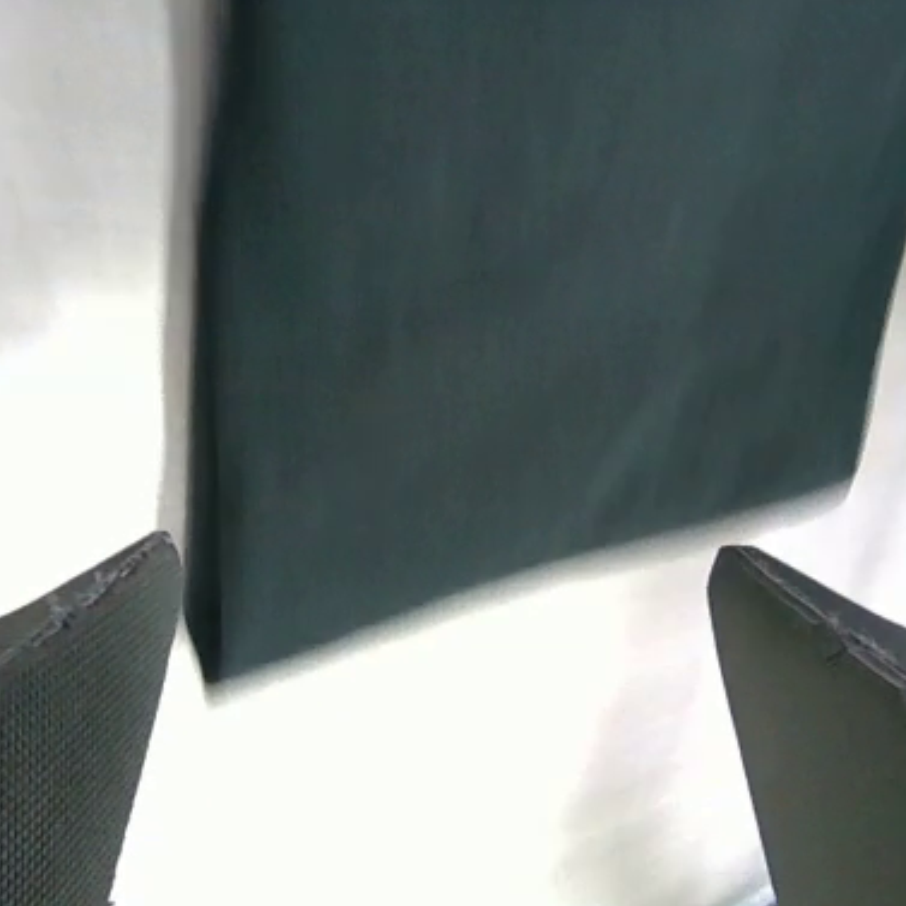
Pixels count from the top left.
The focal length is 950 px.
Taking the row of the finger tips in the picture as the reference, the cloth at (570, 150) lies above it.
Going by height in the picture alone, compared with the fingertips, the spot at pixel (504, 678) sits lower.
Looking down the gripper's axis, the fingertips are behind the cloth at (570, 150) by 13 cm.
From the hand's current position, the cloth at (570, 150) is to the right.
